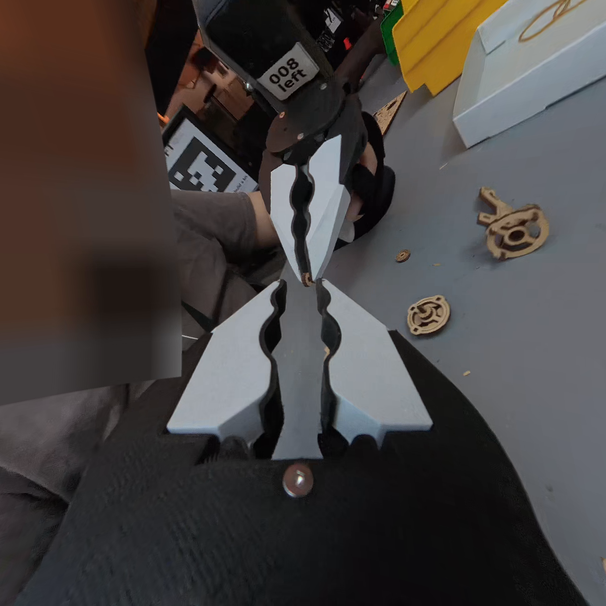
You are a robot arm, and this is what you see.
Please determine whether pixel (529, 150) is closer to the camera than the round wooden sub-assembly @ (514, 229).
no
Please determine whether pixel (173, 5) is closer to the camera than the peg @ (307, 279).
no
Please determine whether pixel (210, 40) is closer to the camera than pixel (234, 319).
no
Please determine whether pixel (570, 364) is closer to the camera than the disc @ (428, 314).
yes
Please determine whether pixel (530, 327) is closer to the camera than pixel (433, 343).
yes
Using depth, how far is the round wooden sub-assembly @ (514, 229) from pixel (210, 40), in cm? Roughly is fine.
22
